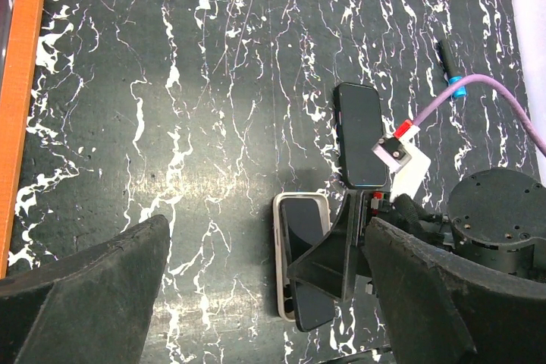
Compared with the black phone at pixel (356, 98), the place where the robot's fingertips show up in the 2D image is lower.
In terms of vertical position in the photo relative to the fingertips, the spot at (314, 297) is further down.
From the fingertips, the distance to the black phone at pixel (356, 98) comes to 37 cm.
